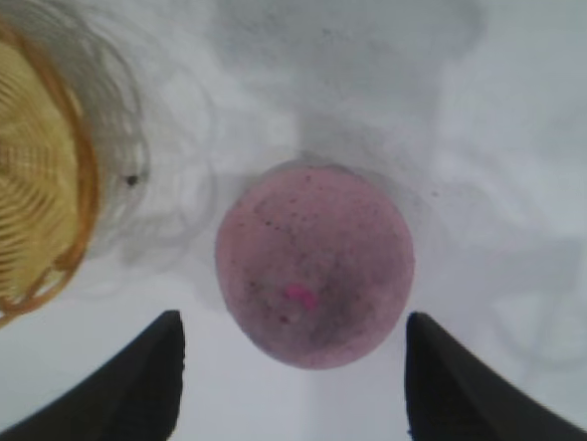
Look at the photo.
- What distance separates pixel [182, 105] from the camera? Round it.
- 7 inches.
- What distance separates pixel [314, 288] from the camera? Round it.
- 6 inches.
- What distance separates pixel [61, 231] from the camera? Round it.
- 7 inches.
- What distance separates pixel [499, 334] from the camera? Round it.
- 8 inches.
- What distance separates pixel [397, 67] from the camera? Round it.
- 7 inches.
